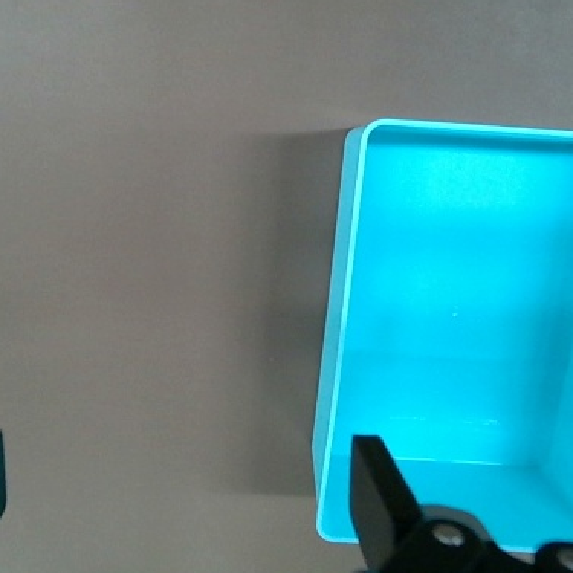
Q: Lateral offset direction of the bin @ x=341, y=307 relative to the TCP: left or right?
A: Right.
